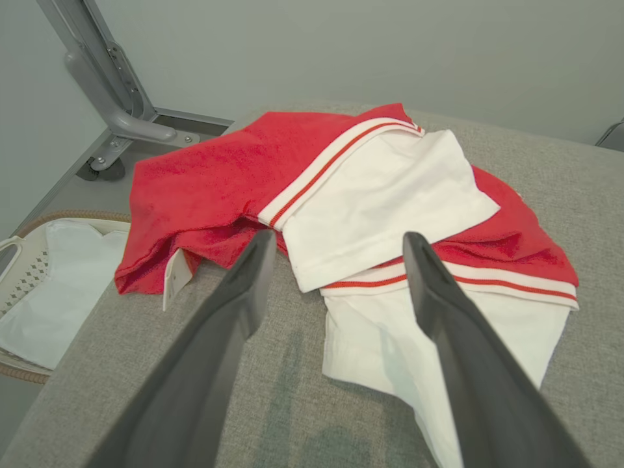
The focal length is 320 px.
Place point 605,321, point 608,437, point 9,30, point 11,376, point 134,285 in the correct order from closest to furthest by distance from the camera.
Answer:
point 608,437
point 605,321
point 134,285
point 11,376
point 9,30

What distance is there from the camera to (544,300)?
177 millimetres

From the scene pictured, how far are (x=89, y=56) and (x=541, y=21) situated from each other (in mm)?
781

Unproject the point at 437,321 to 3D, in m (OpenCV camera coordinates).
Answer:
(0.032, 0.022, 0.079)

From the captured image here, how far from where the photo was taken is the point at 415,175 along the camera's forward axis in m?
0.20

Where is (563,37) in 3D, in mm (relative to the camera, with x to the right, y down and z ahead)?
(354, -277, 404)

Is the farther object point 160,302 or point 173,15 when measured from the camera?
point 173,15

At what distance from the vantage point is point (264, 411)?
171 mm

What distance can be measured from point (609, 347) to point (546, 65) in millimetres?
460

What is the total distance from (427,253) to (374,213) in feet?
0.34

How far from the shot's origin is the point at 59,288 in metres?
0.54

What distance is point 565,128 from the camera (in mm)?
509

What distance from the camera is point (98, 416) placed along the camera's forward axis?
184 millimetres

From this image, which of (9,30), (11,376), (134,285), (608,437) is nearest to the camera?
(608,437)

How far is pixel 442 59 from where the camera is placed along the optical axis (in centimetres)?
48.5

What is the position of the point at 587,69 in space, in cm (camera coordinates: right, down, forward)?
(40.9, -24.4, 42.7)

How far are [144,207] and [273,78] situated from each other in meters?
0.49

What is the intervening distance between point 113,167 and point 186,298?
64.7 cm

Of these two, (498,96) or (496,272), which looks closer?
(496,272)

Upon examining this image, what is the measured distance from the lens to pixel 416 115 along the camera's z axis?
30.8 centimetres

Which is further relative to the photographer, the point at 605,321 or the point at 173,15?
the point at 173,15

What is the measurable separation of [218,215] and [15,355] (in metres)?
0.47

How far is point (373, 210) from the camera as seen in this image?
0.19 metres
